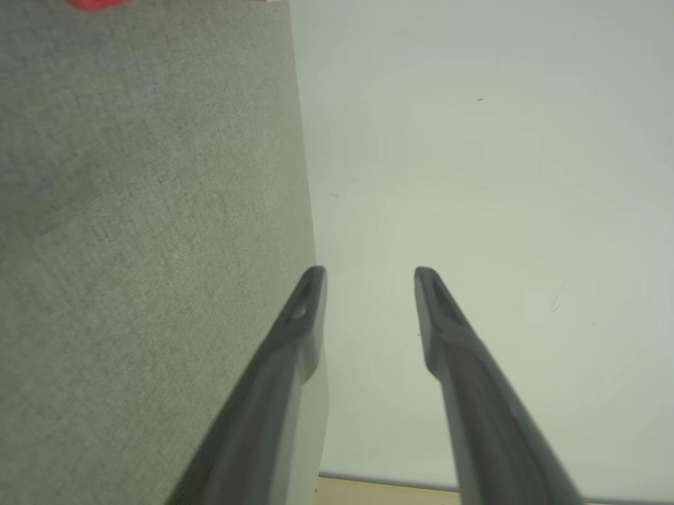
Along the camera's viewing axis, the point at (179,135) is 17.3 cm out.
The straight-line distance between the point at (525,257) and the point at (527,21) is 36.7 cm.
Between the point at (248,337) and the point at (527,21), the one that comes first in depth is the point at (248,337).
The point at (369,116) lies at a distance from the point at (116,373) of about 51.8 cm.
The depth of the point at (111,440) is 14.6 cm.
